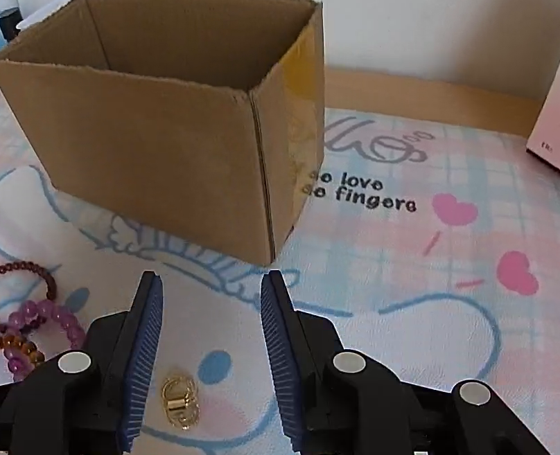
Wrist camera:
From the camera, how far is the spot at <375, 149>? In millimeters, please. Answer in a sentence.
The distance between the camera and the spot at <375, 149> comes out to 295 mm.
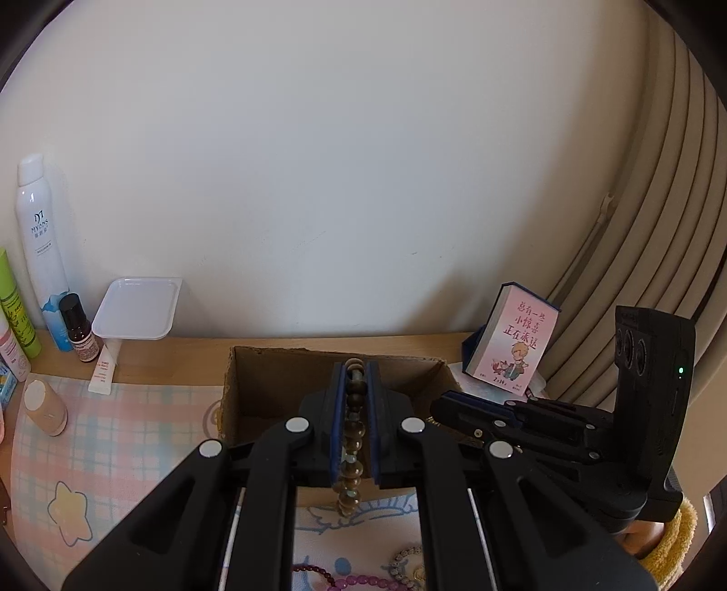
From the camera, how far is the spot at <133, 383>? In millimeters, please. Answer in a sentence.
The distance between the camera and the spot at <133, 383> comes out to 224 mm.
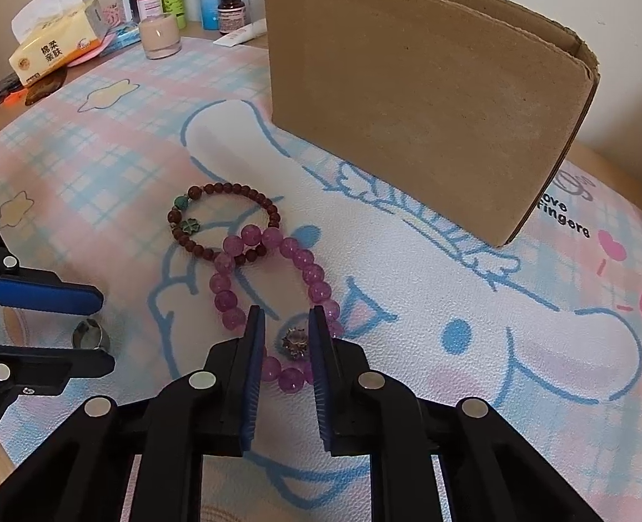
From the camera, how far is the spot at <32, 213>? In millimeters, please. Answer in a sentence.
The distance between the camera and the spot at <32, 213> comes out to 169 mm.
